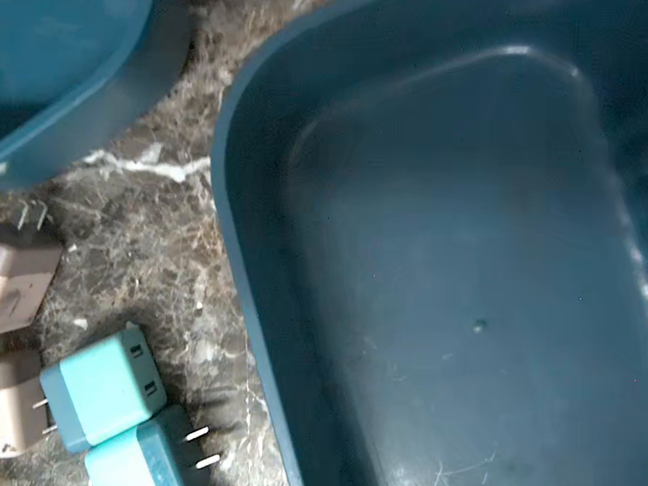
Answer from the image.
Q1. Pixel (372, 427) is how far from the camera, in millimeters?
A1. 227 millimeters

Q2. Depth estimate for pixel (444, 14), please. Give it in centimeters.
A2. 18.9 centimeters

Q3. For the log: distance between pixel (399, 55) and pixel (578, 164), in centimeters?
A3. 8.7 centimeters

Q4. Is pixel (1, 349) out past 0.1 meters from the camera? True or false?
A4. true

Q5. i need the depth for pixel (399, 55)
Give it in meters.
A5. 0.211 meters

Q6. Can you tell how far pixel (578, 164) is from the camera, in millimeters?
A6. 218 millimeters

